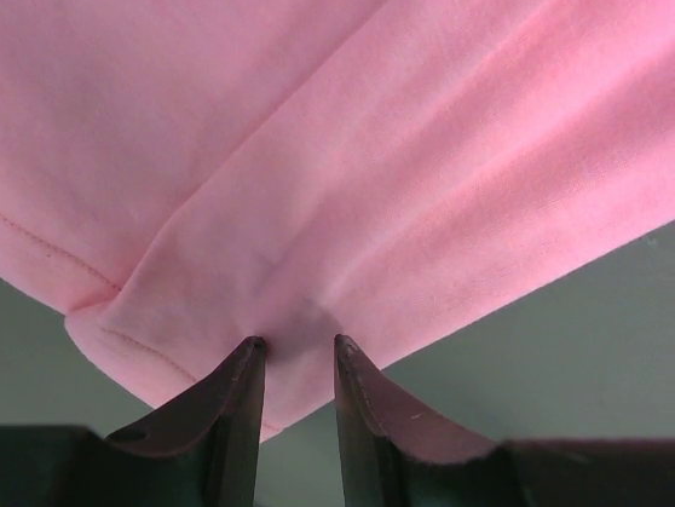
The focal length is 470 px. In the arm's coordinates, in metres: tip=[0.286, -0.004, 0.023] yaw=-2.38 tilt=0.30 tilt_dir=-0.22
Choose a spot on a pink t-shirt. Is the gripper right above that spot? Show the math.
Pink t-shirt: pixel (385, 178)
Where the gripper would land: (298, 344)
Error right in the picture ≈ 0.022 m
Error up in the picture ≈ 0.056 m
Picture right, in the arm's axes = (cos(yaw), sin(yaw)) = (cos(-2.38), sin(-2.38)) = (-0.724, -0.690)
Picture up, in the arm's axes = (-sin(yaw), cos(yaw)) = (0.690, -0.724)
Move = error right · picture right + error up · picture up = 0.022 · (-0.724, -0.690) + 0.056 · (0.690, -0.724) = (0.023, -0.056) m
New position = tip + move = (0.286, -0.004) + (0.023, -0.056) = (0.309, -0.060) m
Distance to move = √(0.023² + (-0.056)²) = 0.061 m
Lined up (within 0.02 m)? 0.061 ≥ 0.02, so no
